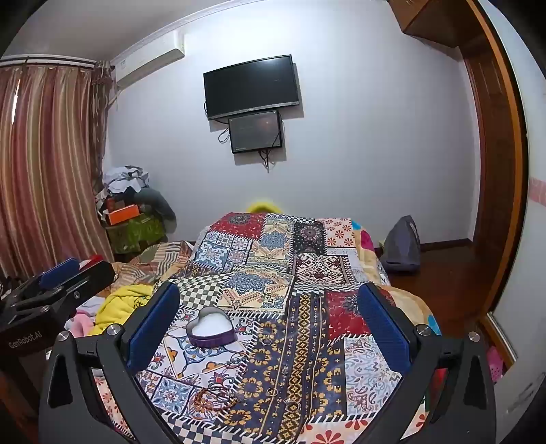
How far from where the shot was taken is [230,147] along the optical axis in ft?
5.206

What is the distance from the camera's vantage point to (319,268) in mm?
737

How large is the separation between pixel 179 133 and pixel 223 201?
0.738 meters

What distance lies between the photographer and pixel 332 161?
4.869 feet

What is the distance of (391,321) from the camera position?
0.074 meters

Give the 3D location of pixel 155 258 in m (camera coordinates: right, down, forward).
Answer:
(-0.690, 0.203, 1.179)

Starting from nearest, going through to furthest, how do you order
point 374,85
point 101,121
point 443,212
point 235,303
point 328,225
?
point 235,303, point 328,225, point 374,85, point 443,212, point 101,121

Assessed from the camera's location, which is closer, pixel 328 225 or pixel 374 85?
pixel 328 225

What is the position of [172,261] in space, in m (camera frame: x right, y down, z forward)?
(-0.559, 0.211, 1.164)

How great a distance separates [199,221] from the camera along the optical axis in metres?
1.858

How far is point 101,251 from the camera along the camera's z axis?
150.6cm

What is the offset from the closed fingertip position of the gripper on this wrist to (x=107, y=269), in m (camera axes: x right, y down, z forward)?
(-0.213, 0.023, 0.090)

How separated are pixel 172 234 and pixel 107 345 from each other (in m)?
2.109

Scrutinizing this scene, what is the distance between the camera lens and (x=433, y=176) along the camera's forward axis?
1.327 meters

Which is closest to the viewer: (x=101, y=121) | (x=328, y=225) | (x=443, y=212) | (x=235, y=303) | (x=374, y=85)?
(x=235, y=303)

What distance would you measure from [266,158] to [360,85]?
97.4cm

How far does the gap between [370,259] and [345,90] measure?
126.6 centimetres

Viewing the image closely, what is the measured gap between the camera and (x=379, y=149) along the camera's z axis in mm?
1372

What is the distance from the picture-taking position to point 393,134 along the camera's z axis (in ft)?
4.287

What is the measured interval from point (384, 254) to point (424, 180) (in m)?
0.731

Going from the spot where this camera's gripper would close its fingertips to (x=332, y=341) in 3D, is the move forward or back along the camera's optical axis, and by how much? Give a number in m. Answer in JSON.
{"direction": "forward", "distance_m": 0.188}

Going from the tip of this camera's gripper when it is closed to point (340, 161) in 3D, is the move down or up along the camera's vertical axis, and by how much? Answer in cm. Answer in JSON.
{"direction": "up", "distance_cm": 51.9}

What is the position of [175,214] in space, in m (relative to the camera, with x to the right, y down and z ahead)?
(-0.860, -0.109, 1.877)

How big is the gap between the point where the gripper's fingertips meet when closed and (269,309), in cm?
33.7

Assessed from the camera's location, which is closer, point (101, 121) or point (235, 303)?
point (235, 303)

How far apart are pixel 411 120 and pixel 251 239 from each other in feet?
5.050
